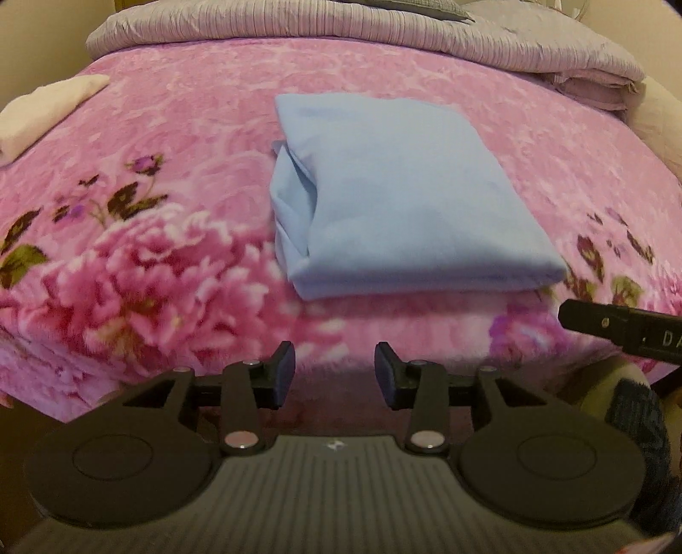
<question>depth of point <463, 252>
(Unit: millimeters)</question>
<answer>194 mm</answer>
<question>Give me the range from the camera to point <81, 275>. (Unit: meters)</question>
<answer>0.192 m</answer>
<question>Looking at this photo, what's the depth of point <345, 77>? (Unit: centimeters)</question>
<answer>49.8 cm</answer>
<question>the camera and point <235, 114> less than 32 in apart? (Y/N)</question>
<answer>Y</answer>
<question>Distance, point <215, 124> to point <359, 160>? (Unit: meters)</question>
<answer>0.232 m</answer>
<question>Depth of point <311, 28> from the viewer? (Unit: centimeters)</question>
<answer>64.9 cm</answer>
